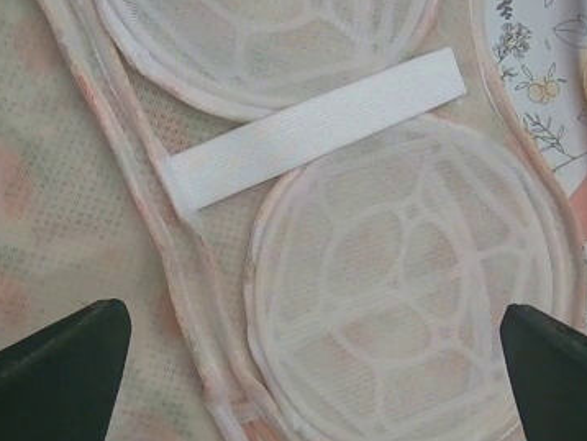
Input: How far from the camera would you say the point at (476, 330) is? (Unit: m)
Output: It's roughly 0.296 meters from the lens.
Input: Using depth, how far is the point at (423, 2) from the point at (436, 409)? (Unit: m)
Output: That's roughly 0.177 meters.
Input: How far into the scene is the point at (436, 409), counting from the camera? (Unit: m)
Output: The depth is 0.277 meters.
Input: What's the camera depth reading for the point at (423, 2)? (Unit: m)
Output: Around 0.278 meters.
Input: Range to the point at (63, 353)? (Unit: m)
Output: Its depth is about 0.115 meters.
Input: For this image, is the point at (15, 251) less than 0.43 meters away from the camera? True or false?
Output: true
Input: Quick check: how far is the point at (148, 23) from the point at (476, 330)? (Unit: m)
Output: That's roughly 0.194 meters.
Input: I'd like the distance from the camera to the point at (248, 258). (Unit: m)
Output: The depth is 0.262 meters.
